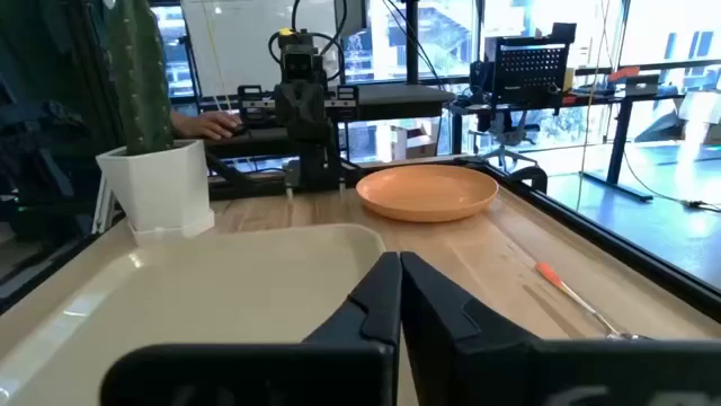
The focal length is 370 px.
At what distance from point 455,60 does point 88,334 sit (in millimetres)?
3908

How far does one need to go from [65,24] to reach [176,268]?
474mm

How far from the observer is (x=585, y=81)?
2668 mm

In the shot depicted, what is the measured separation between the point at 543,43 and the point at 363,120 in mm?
1742

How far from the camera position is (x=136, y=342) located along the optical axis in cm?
35.8

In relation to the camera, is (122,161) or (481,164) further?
(481,164)

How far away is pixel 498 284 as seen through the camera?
16.46 inches

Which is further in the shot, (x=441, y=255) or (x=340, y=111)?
(x=340, y=111)

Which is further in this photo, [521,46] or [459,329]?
[521,46]

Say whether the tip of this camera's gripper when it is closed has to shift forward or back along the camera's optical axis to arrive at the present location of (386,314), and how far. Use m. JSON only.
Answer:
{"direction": "back", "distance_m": 0.042}

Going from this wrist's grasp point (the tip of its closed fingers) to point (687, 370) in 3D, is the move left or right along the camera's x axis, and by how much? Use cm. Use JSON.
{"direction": "right", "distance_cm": 2.0}

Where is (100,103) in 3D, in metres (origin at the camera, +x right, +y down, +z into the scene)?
(-0.478, -0.178, 0.647)

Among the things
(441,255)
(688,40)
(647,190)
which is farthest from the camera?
(688,40)

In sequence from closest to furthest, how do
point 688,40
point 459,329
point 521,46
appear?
1. point 459,329
2. point 521,46
3. point 688,40

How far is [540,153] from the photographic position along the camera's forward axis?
3.711 m

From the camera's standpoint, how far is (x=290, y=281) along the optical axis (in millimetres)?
447

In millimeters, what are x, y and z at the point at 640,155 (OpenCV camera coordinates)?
(2830, -499, 3775)

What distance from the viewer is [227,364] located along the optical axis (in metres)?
0.035

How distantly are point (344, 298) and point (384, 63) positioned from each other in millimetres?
3441

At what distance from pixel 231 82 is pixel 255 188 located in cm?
295.8

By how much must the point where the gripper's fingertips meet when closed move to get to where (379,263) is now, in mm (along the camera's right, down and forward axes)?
(-8, -3, -15)

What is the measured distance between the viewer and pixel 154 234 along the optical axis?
21.82 inches

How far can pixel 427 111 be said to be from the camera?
107.9cm

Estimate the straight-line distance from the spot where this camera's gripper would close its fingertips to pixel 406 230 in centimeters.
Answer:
45.7

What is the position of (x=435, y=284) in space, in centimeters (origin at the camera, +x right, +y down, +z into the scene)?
(1.5, 1.8, 8.2)

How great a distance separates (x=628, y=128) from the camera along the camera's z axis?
290.5cm

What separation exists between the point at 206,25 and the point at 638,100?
3455 mm
